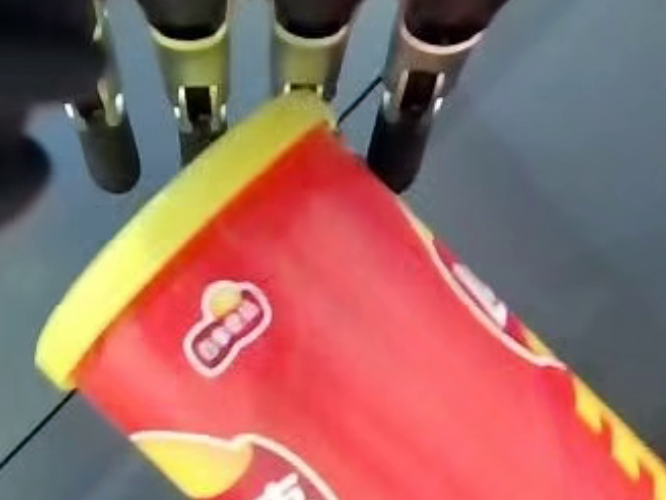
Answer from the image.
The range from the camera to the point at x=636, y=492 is 127 mm.
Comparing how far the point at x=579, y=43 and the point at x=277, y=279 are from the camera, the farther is the point at x=579, y=43.
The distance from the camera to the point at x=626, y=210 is 321 mm.
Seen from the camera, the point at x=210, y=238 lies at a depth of 106 mm.
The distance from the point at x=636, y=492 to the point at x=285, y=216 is 85 mm.
